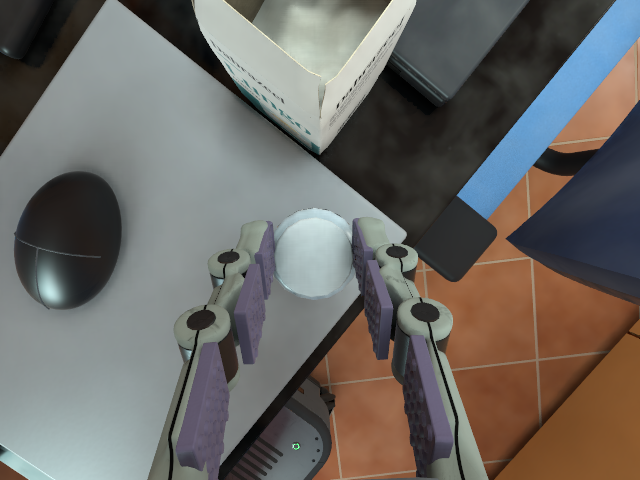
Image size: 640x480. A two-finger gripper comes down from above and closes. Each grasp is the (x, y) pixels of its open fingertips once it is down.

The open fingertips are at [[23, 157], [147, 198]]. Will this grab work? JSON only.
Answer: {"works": false, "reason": "slips"}

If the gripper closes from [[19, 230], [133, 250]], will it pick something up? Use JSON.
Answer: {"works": true}

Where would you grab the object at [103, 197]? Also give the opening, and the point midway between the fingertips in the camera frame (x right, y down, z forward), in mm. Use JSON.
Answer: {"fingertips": [[11, 253], [134, 279]], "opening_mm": 88, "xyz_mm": [-177, 19, 246]}

